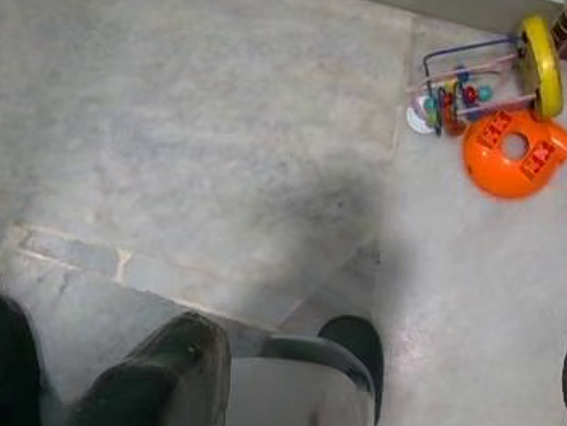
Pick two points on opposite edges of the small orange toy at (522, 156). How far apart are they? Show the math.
Actual span ≈ 8.5 cm
Edge pixels: (481, 119), (548, 180)
Span in the image = √((548 − 481)² + (180 − 119)²) = 91 px
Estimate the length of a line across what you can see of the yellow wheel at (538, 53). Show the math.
Actual span ≈ 8.5 cm
Edge pixels: (534, 16), (547, 118)
Span in the image = √((547 − 534)² + (118 − 16)²) = 103 px
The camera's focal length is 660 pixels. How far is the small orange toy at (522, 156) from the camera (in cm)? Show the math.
Depth = focal length × actual span / span in the image = 660 × 8.5 / 91 = 61.6 cm
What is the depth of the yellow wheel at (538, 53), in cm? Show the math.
Depth = focal length × actual span / span in the image = 660 × 8.5 / 103 = 54.5 cm
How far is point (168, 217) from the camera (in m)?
0.650
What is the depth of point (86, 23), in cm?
65.1
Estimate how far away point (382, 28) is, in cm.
63.7
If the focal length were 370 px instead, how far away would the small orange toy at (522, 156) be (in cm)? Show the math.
Depth = focal length × actual span / span in the image = 370 × 8.5 / 91 = 34.6 cm
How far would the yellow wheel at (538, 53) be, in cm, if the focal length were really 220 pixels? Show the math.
Depth = focal length × actual span / span in the image = 220 × 8.5 / 103 = 18.2 cm
